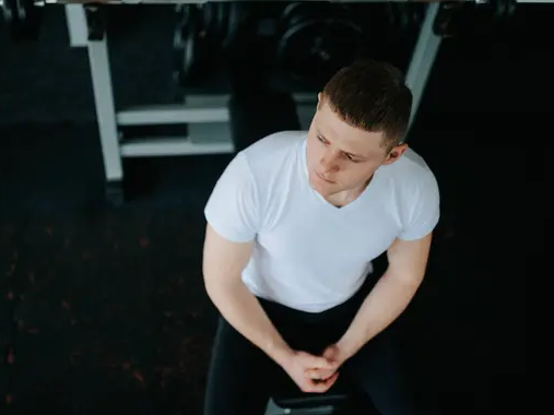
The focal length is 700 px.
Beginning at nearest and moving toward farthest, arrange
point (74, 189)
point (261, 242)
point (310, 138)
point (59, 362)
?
point (310, 138) → point (261, 242) → point (59, 362) → point (74, 189)

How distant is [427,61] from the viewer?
1.91m

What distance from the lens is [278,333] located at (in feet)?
4.39

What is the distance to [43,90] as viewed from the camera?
229cm

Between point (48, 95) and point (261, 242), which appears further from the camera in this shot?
point (48, 95)

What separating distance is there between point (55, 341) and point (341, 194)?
99 centimetres

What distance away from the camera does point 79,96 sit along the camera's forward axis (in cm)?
229

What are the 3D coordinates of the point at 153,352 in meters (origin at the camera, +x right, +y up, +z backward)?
(-0.32, -0.37, -1.81)

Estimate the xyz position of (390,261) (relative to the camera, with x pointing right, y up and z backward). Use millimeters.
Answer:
(214, -102, -1321)

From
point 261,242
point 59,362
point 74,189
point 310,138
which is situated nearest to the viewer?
point 310,138

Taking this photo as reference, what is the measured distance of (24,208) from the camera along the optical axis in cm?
202

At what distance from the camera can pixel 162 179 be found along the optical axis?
213 cm

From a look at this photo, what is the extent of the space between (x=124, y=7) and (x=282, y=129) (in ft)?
4.52

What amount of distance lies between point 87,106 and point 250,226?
4.26 feet

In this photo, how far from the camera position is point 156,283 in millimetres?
1924

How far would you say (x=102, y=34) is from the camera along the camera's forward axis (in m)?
1.60

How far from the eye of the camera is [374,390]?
4.40 ft

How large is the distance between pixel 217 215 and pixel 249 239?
0.08 metres

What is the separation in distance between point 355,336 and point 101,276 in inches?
33.8

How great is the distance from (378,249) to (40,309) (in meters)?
1.01

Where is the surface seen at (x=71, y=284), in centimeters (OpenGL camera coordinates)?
(-55, -21, -189)

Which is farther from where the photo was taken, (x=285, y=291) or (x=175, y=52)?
(x=175, y=52)

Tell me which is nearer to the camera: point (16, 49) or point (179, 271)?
point (179, 271)
